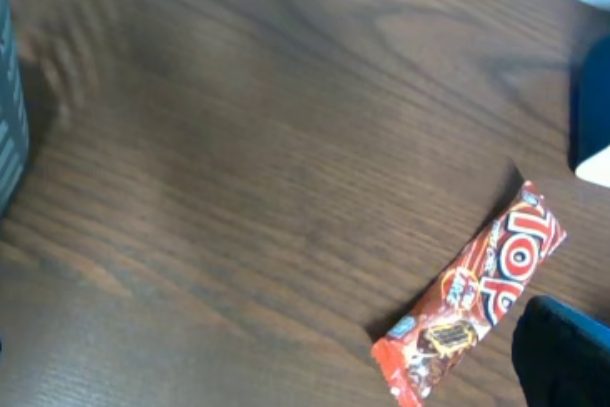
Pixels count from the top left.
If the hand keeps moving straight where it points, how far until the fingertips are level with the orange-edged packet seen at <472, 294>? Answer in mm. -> 197 mm or so.
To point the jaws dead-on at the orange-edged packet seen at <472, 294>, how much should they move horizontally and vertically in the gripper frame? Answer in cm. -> The gripper should go 14.1 cm to the right and 17.4 cm down.
